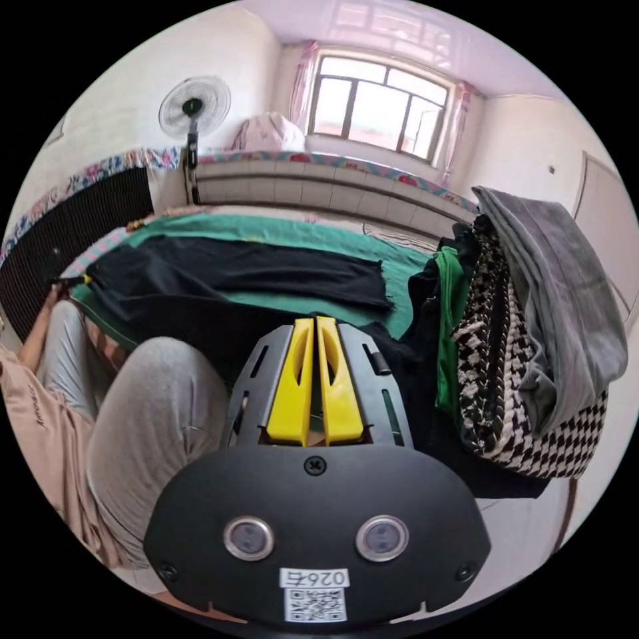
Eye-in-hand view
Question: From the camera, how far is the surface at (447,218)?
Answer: 308.5 cm.

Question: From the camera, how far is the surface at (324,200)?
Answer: 313.7 cm.

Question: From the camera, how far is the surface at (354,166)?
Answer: 259.7 cm.

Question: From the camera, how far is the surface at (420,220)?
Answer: 323.2 cm.

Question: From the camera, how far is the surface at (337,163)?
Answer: 257.4 cm.

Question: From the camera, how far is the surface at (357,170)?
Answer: 265.4 cm.

